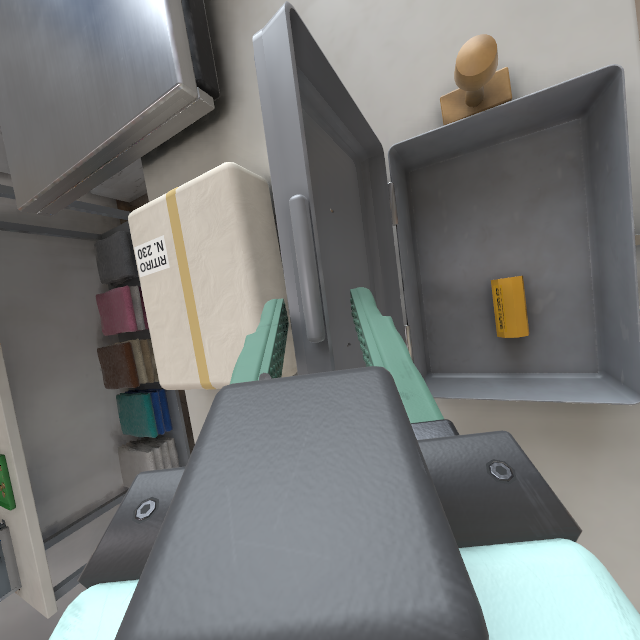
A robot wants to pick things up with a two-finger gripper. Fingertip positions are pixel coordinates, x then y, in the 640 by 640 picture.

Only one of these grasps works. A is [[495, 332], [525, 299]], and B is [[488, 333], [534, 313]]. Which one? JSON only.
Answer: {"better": "B", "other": "finger_hits_object"}

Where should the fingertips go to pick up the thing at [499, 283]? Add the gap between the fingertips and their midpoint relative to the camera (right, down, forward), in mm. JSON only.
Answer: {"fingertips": [[480, 309], [536, 303]], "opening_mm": 47, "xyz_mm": [186, -13, 285]}

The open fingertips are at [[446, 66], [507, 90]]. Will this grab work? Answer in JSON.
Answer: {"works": true}

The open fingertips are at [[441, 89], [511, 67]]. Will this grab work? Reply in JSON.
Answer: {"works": true}

